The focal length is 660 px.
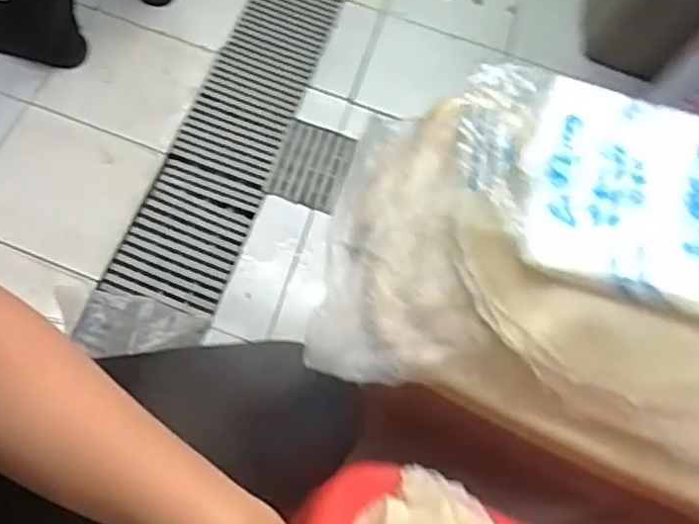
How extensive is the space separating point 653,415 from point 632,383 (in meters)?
0.029

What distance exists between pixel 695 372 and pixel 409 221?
0.731 ft

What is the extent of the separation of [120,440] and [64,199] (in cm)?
95.4

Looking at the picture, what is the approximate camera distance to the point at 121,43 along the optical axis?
137.7cm

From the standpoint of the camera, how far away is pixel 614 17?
163.0cm

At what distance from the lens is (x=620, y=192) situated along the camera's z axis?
54.9 cm

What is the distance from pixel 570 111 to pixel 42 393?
0.452 metres

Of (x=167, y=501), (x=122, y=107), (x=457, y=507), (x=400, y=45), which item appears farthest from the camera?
(x=400, y=45)

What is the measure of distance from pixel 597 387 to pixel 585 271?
0.088 m

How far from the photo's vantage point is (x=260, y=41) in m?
1.500

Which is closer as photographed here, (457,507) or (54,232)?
(457,507)

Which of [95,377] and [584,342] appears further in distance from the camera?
[584,342]

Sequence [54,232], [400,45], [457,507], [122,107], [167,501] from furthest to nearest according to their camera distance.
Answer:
[400,45] > [122,107] > [54,232] > [457,507] > [167,501]

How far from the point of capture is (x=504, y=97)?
1.880 ft

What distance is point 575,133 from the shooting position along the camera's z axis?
56.4 centimetres

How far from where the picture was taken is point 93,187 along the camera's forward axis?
1.191 m

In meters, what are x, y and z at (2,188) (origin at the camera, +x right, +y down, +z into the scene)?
(-0.672, -0.142, 1.170)

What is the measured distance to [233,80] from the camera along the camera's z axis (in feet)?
4.684

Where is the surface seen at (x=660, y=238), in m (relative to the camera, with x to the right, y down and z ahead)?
(0.211, -0.019, 0.530)

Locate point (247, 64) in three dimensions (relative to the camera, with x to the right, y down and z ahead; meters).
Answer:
(-0.232, -0.444, 1.452)

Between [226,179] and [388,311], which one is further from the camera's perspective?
[226,179]

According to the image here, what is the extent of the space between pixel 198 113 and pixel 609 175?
0.999 m

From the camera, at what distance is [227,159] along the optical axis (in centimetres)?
132.9
